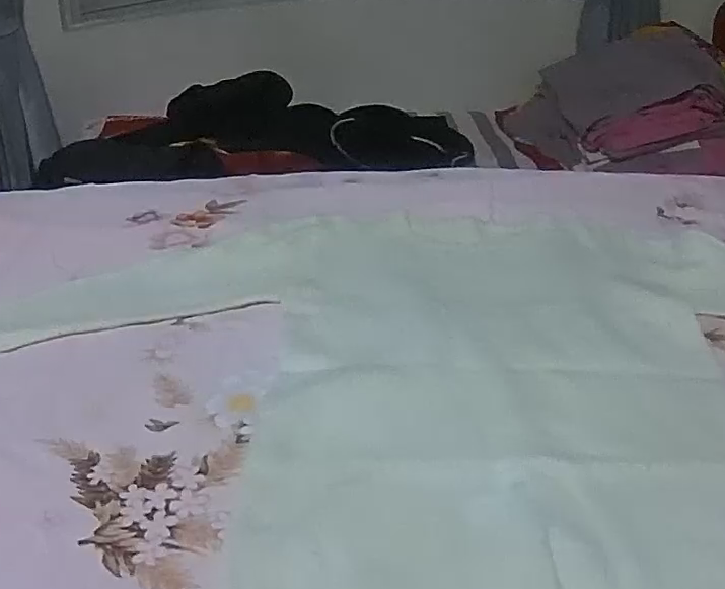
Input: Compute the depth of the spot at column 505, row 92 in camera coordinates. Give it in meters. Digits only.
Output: 2.348
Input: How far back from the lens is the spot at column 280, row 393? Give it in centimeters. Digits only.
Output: 55.1
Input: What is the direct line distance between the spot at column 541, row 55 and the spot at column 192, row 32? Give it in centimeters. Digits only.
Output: 108.5
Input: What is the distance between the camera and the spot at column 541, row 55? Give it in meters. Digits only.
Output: 2.300
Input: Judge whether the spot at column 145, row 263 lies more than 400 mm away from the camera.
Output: Yep
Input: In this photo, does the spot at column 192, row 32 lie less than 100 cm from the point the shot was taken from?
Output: Nope
